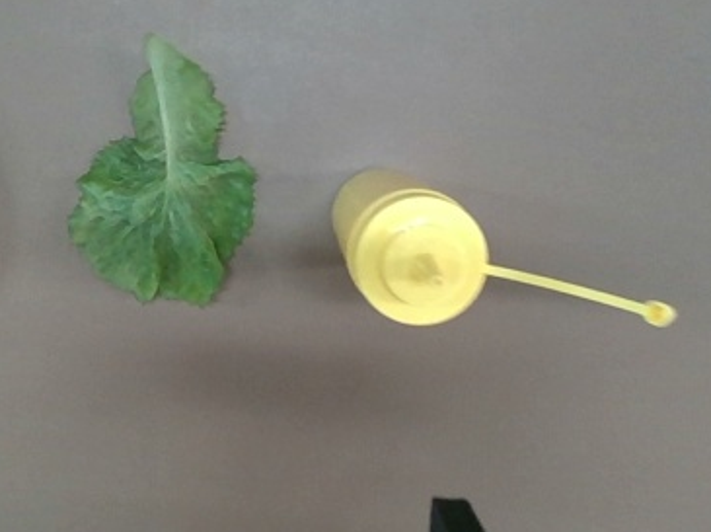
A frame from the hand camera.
Estimate the distance between the fingertips and the yellow squeeze bottle. (in m) Round it. Format: JSON
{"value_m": 0.20}
To aim at the green lettuce leaf, where should the TCP go, across and up or down, in m? Round it. Format: JSON Use signs: + is right and down.
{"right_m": -0.05, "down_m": -0.05}
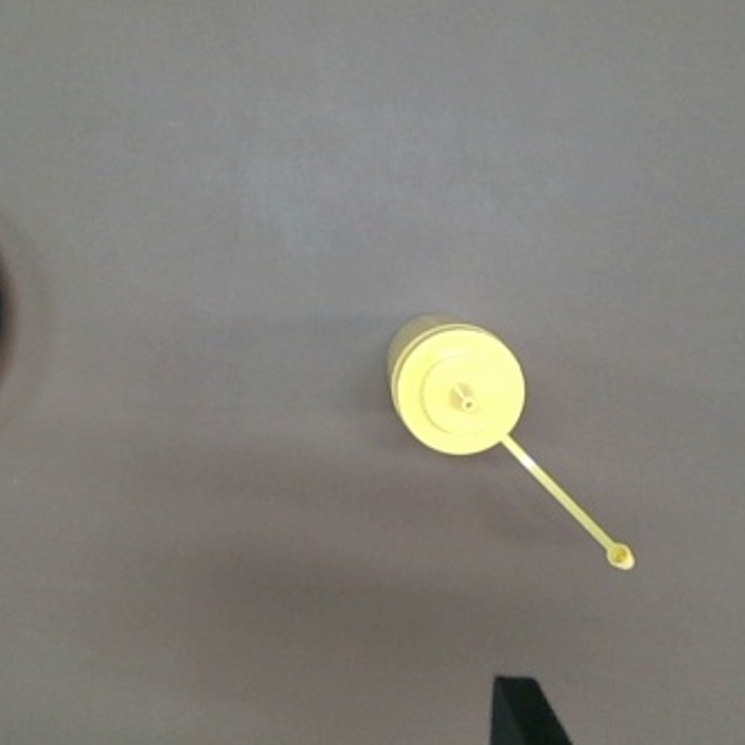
Estimate the distance between the fingertips and the yellow bottle at (458, 392). (in m) Round it. Format: JSON
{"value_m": 0.26}
